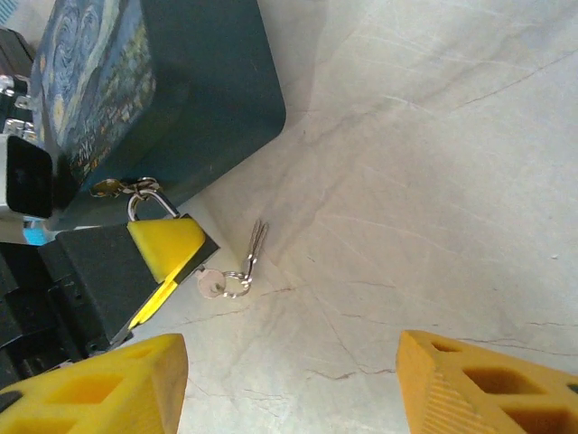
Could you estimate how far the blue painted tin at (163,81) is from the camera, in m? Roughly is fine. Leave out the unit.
0.14

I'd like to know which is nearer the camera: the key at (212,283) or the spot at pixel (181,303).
key at (212,283)

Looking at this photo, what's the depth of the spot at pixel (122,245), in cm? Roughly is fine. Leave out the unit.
17

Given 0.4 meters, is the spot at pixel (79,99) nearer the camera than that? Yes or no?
yes

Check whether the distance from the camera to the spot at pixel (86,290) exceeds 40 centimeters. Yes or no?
no

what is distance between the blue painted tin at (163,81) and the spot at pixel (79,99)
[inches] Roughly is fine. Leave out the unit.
3

